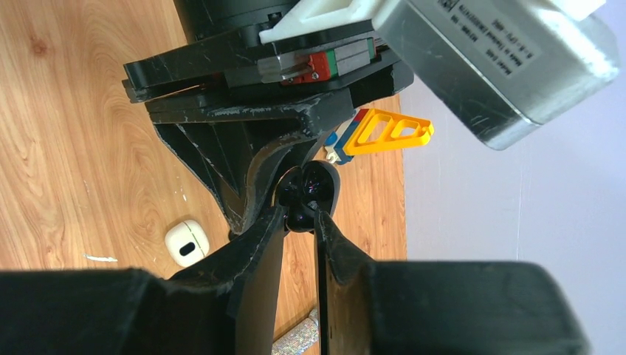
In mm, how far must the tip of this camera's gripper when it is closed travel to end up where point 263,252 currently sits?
58

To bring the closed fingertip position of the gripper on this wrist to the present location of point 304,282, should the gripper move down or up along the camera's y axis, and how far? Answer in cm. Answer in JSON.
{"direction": "down", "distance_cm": 16.5}

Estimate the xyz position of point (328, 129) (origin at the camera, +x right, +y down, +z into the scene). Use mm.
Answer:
(5, -13, 92)

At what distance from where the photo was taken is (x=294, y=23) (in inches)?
3.30

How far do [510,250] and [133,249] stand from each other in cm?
63.3

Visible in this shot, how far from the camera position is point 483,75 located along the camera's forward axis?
0.205ft

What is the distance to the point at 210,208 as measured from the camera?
413 millimetres

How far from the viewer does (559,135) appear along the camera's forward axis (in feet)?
1.639

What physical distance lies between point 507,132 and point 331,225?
0.217 feet

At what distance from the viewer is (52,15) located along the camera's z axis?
28.6 centimetres

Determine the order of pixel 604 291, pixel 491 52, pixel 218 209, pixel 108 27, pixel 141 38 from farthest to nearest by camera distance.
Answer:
pixel 604 291 > pixel 218 209 > pixel 141 38 > pixel 108 27 > pixel 491 52

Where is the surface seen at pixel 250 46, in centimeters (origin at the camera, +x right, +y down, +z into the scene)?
(-1.6, -3.5, 8.7)

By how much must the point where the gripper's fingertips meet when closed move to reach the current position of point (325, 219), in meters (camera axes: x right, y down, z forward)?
(0.012, -0.001, -0.029)

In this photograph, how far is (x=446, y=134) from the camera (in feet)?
2.071

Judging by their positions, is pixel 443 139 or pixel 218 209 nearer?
pixel 218 209

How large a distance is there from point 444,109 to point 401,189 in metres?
0.202

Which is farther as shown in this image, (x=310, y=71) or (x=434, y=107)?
(x=434, y=107)

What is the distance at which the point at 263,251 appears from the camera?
9.3 centimetres

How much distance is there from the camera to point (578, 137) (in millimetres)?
483

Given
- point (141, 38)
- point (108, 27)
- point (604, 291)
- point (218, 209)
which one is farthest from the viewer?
point (604, 291)

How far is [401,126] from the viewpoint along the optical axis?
18.73 inches

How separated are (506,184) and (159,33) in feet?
1.958

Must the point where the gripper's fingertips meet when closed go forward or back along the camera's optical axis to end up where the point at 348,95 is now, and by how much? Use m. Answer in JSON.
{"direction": "back", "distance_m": 0.053}

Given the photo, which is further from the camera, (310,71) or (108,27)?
(108,27)

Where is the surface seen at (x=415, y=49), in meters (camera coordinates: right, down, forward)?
(0.023, -0.027, 0.068)

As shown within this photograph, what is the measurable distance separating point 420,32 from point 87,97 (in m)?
0.347

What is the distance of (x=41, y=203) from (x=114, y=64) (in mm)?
152
